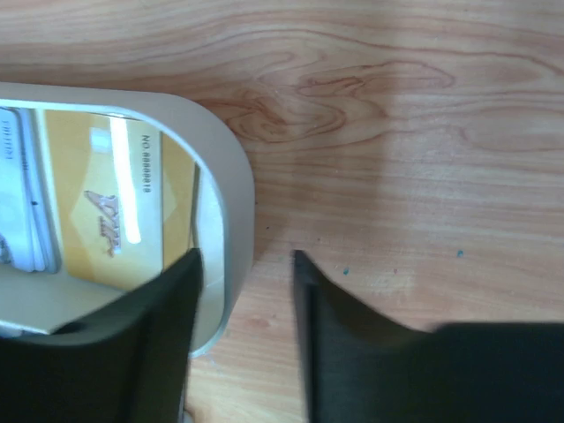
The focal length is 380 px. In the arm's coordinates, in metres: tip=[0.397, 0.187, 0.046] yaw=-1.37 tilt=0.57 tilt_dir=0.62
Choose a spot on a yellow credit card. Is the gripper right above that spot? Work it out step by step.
Yellow credit card: at (105, 147)
Going straight down, the gripper lands at: (246, 259)
Offset right in the picture ≈ -0.063 m
Offset up in the picture ≈ 0.039 m
Picture right, in the arm's axes = (cos(yaw), sin(yaw)) = (cos(-1.37), sin(-1.37)) = (0.199, -0.980)
Picture up, in the arm's axes = (-sin(yaw), cos(yaw)) = (0.980, 0.199)
Move = offset right × picture right + offset up × picture up = -0.063 × (0.199, -0.980) + 0.039 × (0.980, 0.199) = (0.026, 0.070) m
Target = tip + move = (0.397, 0.187) + (0.026, 0.070) = (0.423, 0.257) m
Distance to move = √(0.026² + 0.070²) = 0.075 m
Lined up (within 0.02 m)? 0.075 ≥ 0.02, so no
